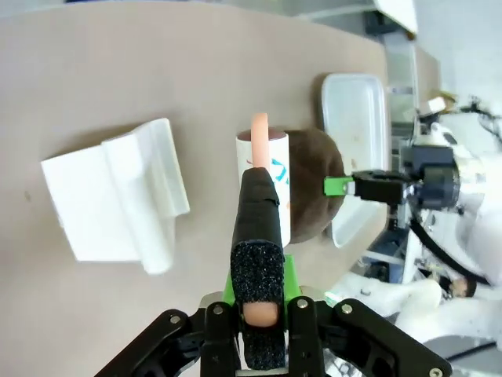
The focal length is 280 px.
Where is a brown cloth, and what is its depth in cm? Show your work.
Location: (314, 184)
Edge pixels: (314, 128), (318, 235)
Span in pixels = √((318 - 314)² + (235 - 128)²) = 107 px
True span ≈ 14.3 cm
Depth = focal length · true span / span in pixels = 280 · 14.3 / 107 = 37.4 cm
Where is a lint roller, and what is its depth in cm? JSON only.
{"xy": [264, 183], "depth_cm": 14.4}
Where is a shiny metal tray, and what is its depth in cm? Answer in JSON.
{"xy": [357, 103], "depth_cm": 62.7}
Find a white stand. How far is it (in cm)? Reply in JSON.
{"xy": [118, 195], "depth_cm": 18.5}
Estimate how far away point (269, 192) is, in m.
0.136
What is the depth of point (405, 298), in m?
0.785
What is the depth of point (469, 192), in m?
0.286
